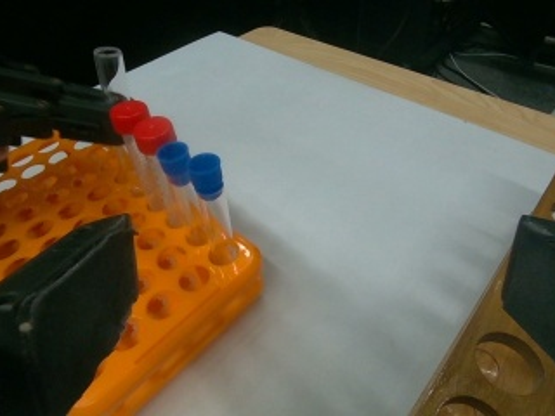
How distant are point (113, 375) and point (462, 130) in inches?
14.05

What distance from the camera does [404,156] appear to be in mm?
347

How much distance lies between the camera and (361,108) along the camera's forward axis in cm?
40.9

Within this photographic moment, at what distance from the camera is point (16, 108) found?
0.194 metres

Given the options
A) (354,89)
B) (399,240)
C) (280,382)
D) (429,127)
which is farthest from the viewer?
(354,89)

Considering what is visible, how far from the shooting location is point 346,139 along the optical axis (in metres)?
0.372

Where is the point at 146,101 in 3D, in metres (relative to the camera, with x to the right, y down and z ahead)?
(-0.159, -0.129, 0.456)

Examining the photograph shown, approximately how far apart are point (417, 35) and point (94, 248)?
1666mm

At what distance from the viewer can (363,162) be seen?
347 mm

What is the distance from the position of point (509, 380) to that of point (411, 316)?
105mm

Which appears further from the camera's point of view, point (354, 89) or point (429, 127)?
point (354, 89)

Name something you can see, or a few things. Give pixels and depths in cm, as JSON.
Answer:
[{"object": "wooden rack", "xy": [486, 364], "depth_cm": 13.9}, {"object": "orange rack", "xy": [200, 286], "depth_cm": 22.4}]

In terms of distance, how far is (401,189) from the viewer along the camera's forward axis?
1.044 feet

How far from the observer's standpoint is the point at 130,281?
8.3 centimetres

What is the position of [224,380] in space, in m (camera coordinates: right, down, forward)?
(-0.031, 0.102, 0.221)

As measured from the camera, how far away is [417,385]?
0.211 m

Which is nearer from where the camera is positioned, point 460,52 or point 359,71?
point 359,71

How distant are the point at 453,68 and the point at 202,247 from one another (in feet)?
5.944
